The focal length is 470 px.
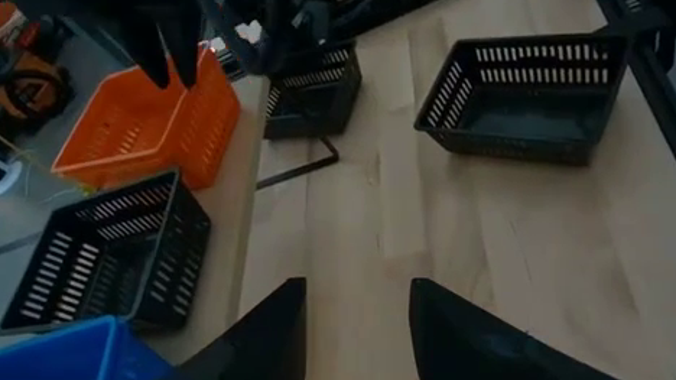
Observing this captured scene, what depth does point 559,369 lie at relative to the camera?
65 mm

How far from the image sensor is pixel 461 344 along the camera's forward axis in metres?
0.076

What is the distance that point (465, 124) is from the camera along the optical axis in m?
0.490

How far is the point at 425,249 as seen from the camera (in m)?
0.431

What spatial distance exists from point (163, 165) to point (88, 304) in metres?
0.143

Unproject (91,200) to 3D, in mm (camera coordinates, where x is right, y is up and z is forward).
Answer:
(-197, -8, 366)

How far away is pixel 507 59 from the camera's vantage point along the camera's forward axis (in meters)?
0.467

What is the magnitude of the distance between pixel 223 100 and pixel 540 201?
28.5 centimetres

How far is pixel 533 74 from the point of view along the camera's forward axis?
46.1 centimetres

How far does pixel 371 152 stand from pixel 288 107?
0.167 m

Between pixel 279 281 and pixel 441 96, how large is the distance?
250 millimetres

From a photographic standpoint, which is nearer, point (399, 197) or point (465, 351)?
point (465, 351)

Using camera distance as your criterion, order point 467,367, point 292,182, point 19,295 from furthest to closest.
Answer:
1. point 292,182
2. point 19,295
3. point 467,367

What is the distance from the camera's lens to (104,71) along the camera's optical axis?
364.5 centimetres

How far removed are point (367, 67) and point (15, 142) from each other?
4189mm

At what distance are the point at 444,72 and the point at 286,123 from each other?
0.206 metres

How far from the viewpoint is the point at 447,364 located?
8.2 centimetres

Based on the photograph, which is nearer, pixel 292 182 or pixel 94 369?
pixel 94 369

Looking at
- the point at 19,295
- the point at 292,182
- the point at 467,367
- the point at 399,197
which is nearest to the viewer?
the point at 467,367

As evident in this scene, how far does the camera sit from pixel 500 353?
0.226ft

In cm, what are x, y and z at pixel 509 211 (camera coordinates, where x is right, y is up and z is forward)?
(14.9, -1.9, 41.4)

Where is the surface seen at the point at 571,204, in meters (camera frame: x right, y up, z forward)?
(0.193, -0.012, 0.392)

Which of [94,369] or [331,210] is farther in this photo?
[331,210]
